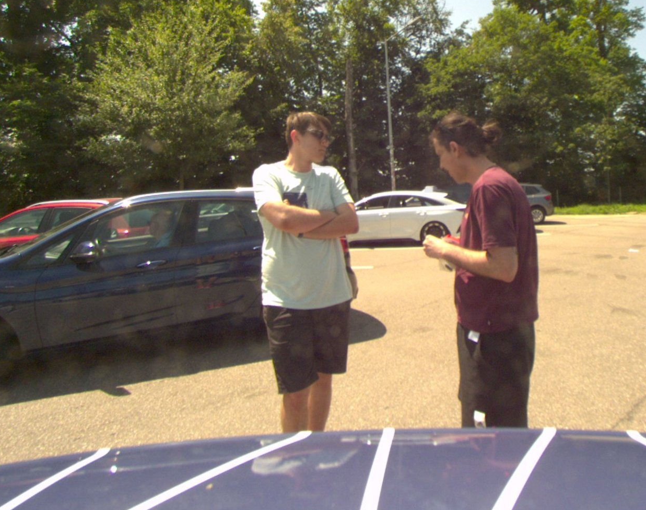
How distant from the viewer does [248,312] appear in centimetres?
238

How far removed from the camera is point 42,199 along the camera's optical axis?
2152 cm

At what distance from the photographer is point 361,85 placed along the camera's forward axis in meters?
27.9

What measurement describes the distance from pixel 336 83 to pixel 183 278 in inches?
1034

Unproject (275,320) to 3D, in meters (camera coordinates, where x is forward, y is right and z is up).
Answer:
(2.32, -0.19, -0.29)

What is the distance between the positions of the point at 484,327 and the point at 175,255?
355cm

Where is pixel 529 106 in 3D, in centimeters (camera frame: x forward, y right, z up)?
(2466, 1177, 831)

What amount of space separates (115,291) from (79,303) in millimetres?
267

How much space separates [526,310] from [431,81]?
2719 centimetres

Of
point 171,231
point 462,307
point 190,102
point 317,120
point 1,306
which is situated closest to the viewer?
point 462,307

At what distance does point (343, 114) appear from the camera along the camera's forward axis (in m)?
27.4

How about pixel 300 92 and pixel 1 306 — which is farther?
pixel 300 92

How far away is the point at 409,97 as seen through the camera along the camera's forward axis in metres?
27.3

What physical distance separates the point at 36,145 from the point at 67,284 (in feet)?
65.5

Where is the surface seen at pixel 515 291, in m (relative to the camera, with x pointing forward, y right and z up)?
(1.64, 0.70, -0.13)

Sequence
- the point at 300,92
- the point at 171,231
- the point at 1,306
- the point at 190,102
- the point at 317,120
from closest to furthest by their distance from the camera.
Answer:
the point at 1,306, the point at 171,231, the point at 190,102, the point at 317,120, the point at 300,92

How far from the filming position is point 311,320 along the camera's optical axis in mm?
2292

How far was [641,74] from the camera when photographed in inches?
1272

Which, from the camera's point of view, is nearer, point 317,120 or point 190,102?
point 190,102

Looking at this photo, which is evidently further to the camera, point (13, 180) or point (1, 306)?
point (13, 180)

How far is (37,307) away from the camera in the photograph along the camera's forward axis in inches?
169

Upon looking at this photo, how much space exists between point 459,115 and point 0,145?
2218 centimetres

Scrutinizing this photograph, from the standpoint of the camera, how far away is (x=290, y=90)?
26.2 metres
